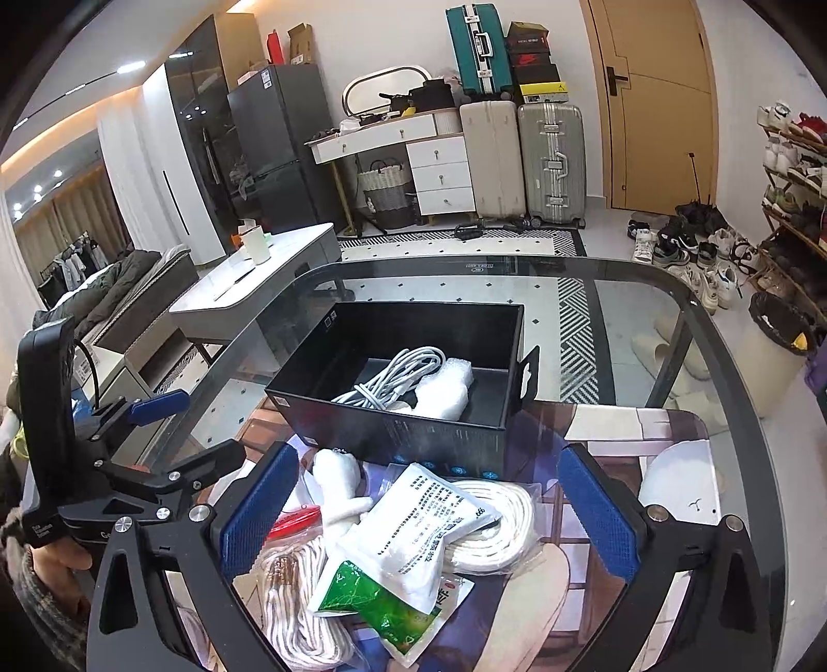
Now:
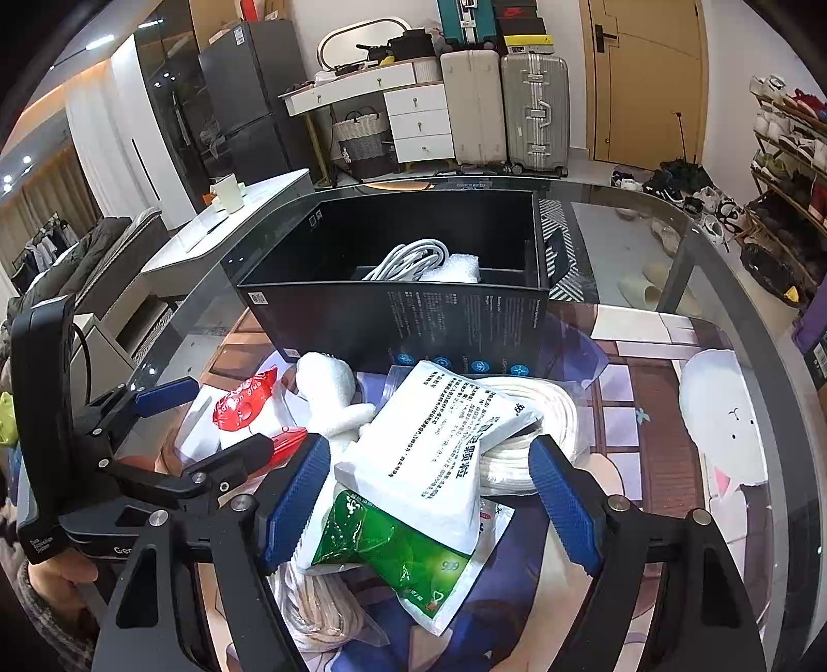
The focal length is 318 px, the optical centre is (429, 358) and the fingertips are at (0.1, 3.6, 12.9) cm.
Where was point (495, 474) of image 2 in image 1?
[457, 559]
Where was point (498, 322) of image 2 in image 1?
[468, 446]
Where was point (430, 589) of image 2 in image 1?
[404, 634]
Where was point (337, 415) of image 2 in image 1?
[343, 504]
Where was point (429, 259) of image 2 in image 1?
[426, 368]
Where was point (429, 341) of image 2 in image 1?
[418, 449]
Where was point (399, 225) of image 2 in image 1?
[404, 328]
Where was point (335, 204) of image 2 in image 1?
[349, 307]
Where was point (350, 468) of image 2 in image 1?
[350, 545]
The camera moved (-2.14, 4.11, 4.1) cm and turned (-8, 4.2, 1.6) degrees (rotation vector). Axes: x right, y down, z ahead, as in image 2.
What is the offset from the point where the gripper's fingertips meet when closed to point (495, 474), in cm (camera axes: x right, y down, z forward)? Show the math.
In image 1: (457, 559)
Lens distortion: noticeable, but triangulation still works here
Corrected for the turn = (457, 559) rotated by (8, -4.2, -1.6) degrees = (437, 500)
Shift in x = 437 - 495 = -58 px
Pixels from centre = 437 - 429 = 8 px
Depth = (focal length * move right - pixels from centre * move ahead) / shift = (318 * (-2.14) - 8 * 4.1) / (-58) = (-680.52 - 32.8) / (-58) = -713.32 / (-58) = 12.3 cm
Right of the camera ~ 2.8 cm
Down from the camera ~ 4.8 cm
Offset = (right, down, depth) - fingertips = (2.8, 4.8, 12.3) - (0.1, 3.6, 12.9) = (2.7, 1.2, -0.6) cm
Between the fingers? maybe
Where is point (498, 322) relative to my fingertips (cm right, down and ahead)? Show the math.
In image 1: (468, 446)
Lens distortion: small
Corrected for the turn = (468, 446) rotated by (8, -4.2, -1.6) degrees = (445, 399)
Shift in y = 399 - 322 = 77 px
Pixels from centre = 399 - 358 = 41 px
Depth = (focal length * move down - pixels from centre * move ahead) / shift = (318 * 4.11 - 41 * 4.1) / 77 = (1306.98 - 168.1) / 77 = 1138.88 / 77 = 14.8 cm
Right of the camera = (x - centre x) * depth / focal length = (498 - 429) * 14.8 / 318 = 3.2 cm
Down from the camera = (y - centre y) * depth / focal length = (322 - 358) * 14.8 / 318 = -1.7 cm
Offset = (right, down, depth) - fingertips = (3.2, -1.7, 14.8) - (0.1, 3.6, 12.9) = (3.1, -5.3, 1.9) cm
Between the fingers? no
